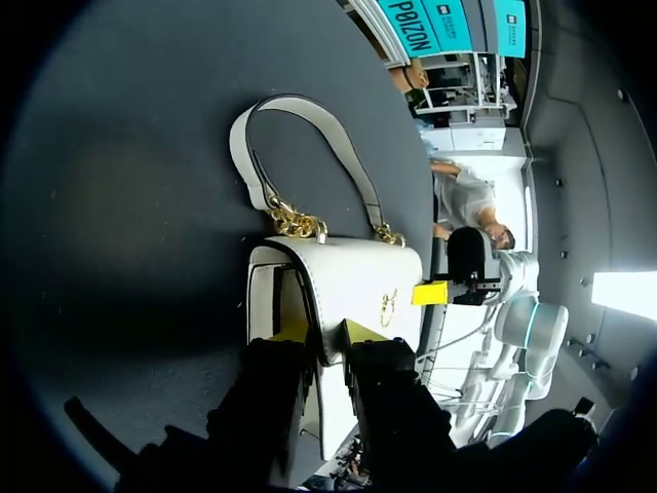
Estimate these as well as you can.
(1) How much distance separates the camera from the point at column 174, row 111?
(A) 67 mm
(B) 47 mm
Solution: (A)
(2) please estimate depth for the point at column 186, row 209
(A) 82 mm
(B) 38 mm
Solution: (A)
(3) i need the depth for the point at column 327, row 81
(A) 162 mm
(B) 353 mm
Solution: (A)
